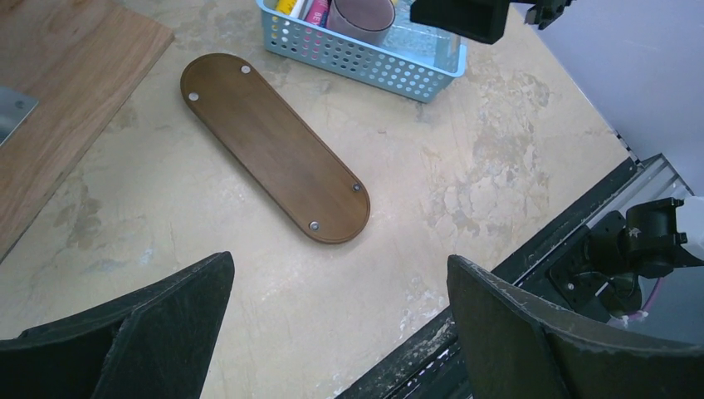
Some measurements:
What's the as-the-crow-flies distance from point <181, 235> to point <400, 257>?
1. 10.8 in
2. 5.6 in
1
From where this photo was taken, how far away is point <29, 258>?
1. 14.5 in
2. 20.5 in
1
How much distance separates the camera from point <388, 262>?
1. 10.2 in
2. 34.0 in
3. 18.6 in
3
